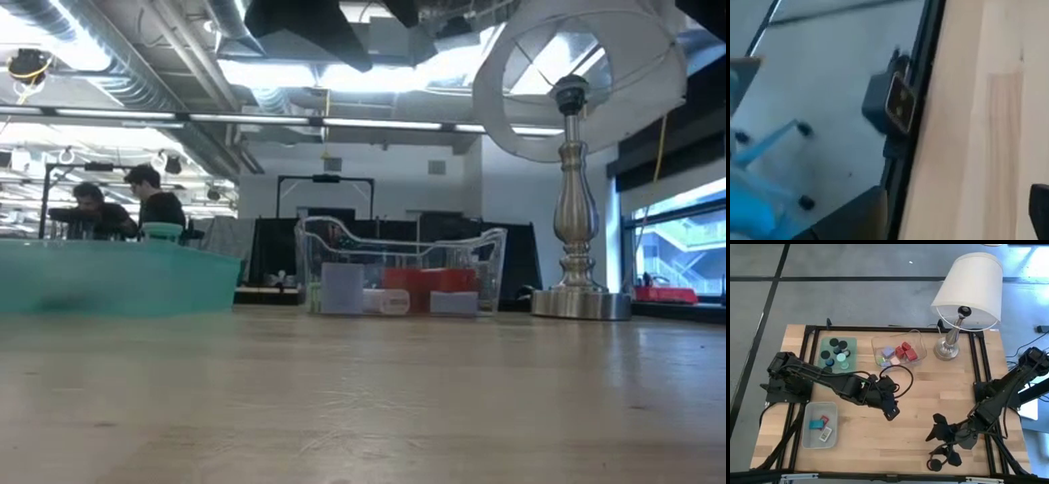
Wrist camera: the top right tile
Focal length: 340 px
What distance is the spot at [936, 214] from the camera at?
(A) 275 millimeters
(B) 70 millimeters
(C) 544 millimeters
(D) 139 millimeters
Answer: (A) 275 millimeters
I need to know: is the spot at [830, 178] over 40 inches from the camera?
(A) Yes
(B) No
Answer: (A) Yes
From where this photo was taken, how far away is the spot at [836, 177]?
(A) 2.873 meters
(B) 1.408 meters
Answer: (B) 1.408 meters
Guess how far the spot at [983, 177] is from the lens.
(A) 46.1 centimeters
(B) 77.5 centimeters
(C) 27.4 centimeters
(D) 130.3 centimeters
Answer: (C) 27.4 centimeters
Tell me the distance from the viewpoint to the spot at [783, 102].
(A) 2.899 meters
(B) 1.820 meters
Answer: (B) 1.820 meters
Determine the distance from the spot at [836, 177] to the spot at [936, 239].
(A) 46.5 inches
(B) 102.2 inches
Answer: (A) 46.5 inches
